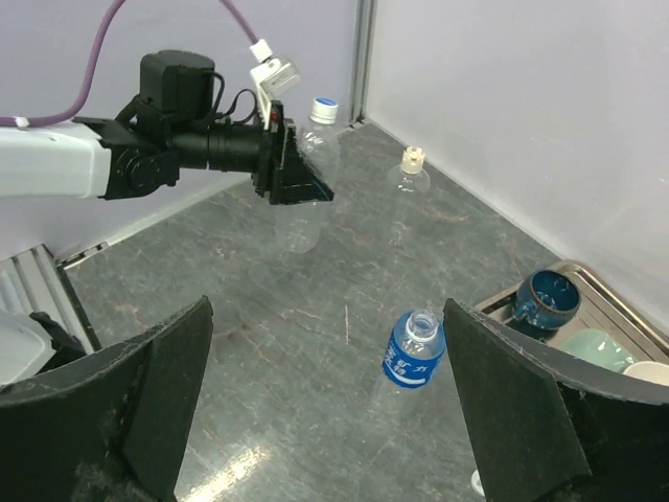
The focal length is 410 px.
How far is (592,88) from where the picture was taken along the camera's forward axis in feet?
1.94

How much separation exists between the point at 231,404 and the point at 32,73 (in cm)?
52.4

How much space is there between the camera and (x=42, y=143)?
0.32m

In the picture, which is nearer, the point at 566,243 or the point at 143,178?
the point at 143,178

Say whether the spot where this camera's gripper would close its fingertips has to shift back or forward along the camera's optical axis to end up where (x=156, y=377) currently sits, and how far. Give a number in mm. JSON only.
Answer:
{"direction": "back", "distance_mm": 48}

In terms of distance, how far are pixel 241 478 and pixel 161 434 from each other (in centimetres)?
46.2

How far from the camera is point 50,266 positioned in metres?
0.69

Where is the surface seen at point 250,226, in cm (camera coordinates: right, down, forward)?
(-15.2, -4.7, 75.4)

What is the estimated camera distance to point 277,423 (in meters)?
0.54

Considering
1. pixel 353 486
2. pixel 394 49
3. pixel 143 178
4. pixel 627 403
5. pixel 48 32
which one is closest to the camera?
pixel 627 403

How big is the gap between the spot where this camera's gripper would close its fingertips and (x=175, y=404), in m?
0.06

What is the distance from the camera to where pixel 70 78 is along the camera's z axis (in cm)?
58.1

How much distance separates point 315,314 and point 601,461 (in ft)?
1.93

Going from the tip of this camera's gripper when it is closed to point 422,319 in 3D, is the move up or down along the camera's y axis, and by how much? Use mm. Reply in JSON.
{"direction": "down", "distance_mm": 49}

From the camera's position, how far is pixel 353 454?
520mm

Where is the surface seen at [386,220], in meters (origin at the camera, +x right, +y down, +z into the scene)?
(0.102, -0.060, 0.777)

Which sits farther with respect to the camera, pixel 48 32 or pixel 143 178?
pixel 48 32

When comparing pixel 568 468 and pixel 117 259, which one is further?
pixel 117 259

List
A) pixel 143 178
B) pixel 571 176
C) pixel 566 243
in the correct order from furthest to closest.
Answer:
pixel 566 243, pixel 571 176, pixel 143 178

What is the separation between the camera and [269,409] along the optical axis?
0.55 metres

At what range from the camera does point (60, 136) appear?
33.7 cm

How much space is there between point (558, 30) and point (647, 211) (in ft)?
0.99

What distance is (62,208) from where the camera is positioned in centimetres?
69.7

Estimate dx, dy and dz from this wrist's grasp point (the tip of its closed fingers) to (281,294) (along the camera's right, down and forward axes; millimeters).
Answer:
(-81, 48, 516)

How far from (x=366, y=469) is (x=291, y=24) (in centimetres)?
74.7

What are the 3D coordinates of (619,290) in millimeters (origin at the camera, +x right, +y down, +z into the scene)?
(495, 66, 697)

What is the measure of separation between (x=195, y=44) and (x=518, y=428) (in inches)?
29.09
